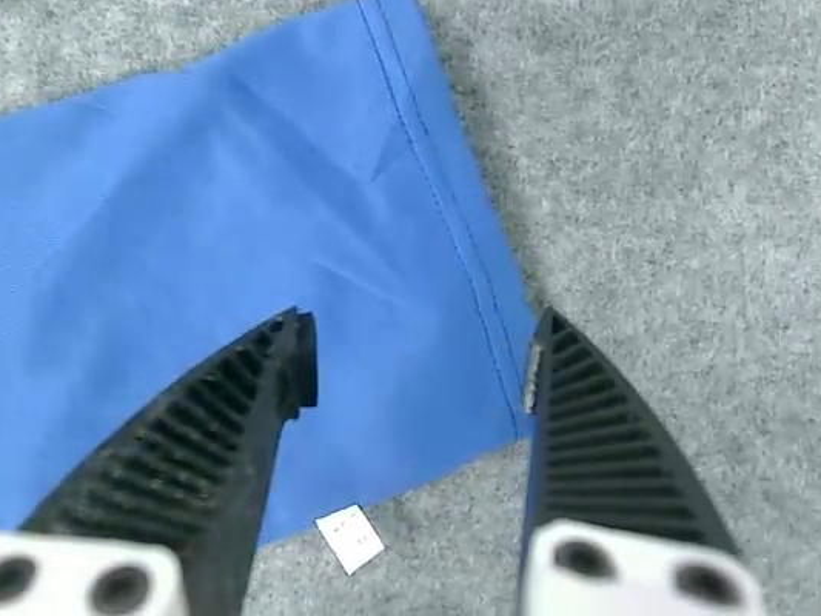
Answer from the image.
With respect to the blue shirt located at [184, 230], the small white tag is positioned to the right in the frame.
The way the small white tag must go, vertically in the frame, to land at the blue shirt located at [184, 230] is up.
